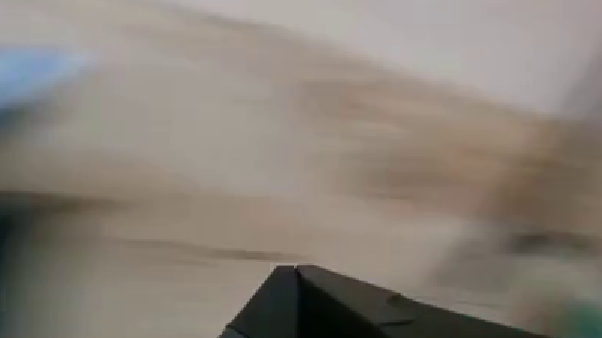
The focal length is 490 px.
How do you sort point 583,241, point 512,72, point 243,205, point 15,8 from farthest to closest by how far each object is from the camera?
point 583,241
point 512,72
point 243,205
point 15,8

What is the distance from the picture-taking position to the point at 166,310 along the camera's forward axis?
5.48 inches

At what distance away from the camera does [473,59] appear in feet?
0.547

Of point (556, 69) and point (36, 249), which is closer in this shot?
point (36, 249)

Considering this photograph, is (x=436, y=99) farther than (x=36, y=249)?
Yes

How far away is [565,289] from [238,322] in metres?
0.166

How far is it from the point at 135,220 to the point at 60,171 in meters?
0.024

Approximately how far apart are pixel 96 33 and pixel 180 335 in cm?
9.0

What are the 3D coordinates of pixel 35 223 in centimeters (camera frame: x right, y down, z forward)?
(-7.2, 1.5, 12.3)

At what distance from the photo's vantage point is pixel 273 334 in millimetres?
70

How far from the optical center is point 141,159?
0.131 metres

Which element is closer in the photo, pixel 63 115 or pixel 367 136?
pixel 63 115

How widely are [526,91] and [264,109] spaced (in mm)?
94

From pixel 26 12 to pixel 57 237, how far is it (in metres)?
0.059

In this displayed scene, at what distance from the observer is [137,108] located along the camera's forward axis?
129 mm

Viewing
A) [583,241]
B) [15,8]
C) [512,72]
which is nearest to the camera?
[15,8]

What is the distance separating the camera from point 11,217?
0.395 ft

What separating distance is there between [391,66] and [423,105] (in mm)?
17

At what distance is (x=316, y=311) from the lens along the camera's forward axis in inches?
3.18

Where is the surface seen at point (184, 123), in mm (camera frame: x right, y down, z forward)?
(-33, -13, 135)

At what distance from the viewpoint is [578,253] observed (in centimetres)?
19.6

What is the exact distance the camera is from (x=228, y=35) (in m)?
0.136

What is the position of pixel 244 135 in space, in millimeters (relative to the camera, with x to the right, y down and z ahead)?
(-17, -10, 141)
